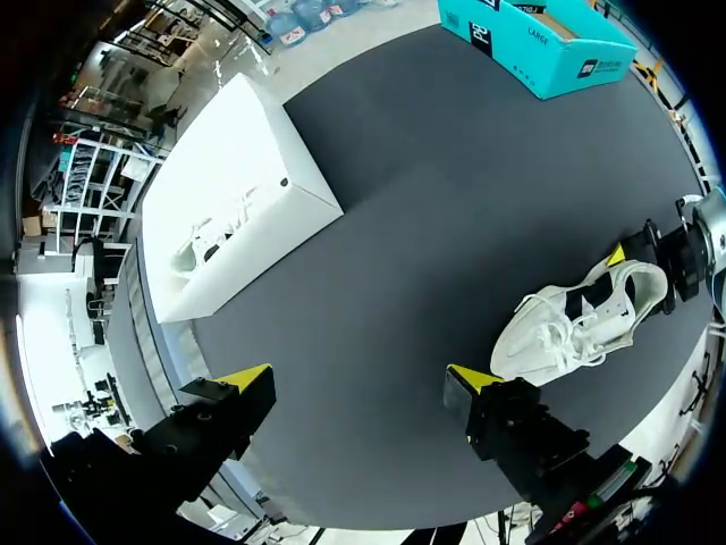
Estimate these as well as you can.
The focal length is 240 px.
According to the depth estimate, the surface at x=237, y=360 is 435 millimeters from the camera.
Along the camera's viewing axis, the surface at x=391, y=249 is 329 millimeters out.
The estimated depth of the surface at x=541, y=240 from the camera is 259 millimeters.
